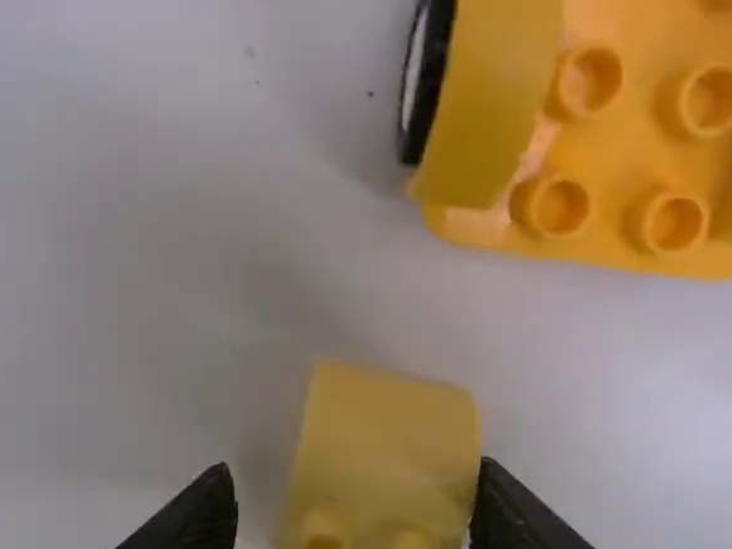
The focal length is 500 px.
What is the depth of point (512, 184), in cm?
7.0
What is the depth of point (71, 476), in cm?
10.5
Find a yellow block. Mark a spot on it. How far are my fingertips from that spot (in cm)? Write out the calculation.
Where the fingertips would meet: pixel (353, 487), depth ~ 9.5 cm
Yellow block: pixel (378, 509), depth ~ 7.8 cm
Forward = object depth - fingertip depth = 7.8 - 9.5 = -1.7 cm
Right of the fingertips ~ 0.4 cm
Down from the fingertips ~ -0.3 cm
Distance = sqrt(forward**2 + right**2 + down**2) = sqrt((-1.7)**2 + 0.4**2 + (-0.3)**2) = 1.8 cm
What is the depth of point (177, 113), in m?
0.085
